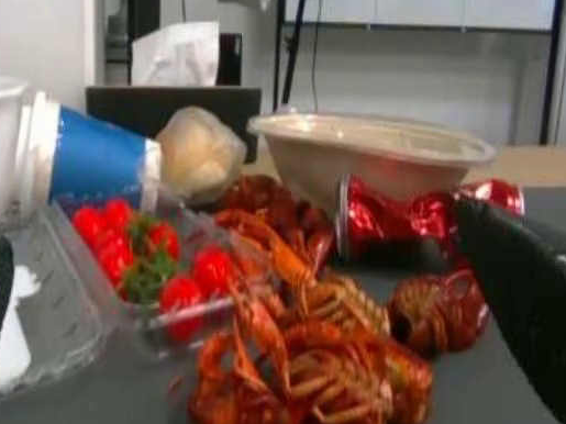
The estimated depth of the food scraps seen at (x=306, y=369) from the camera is 24.6 centimeters.
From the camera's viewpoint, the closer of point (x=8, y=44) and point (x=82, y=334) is point (x=82, y=334).
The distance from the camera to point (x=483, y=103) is 342.1 centimeters.
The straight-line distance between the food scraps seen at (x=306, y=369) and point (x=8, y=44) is 59.8 centimeters.
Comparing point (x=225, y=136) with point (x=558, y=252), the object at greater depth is point (x=225, y=136).
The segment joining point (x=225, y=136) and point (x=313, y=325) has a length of 25.6 centimeters.
